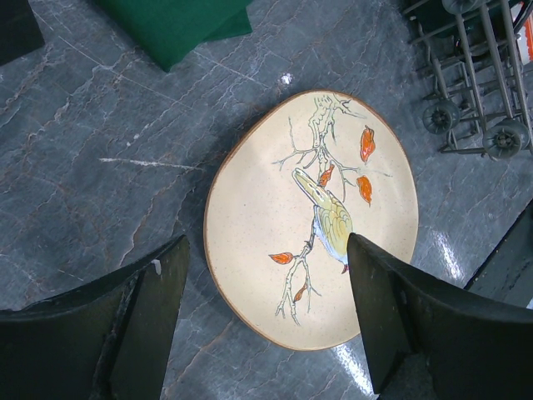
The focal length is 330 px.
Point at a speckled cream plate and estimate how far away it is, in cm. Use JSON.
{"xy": [319, 172], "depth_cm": 27.0}
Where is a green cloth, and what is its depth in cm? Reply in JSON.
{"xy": [167, 28], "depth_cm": 20.2}
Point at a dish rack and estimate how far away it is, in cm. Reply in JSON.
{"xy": [461, 22], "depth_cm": 27.1}
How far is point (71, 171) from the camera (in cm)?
19.7
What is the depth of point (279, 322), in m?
0.248
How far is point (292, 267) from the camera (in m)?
0.262
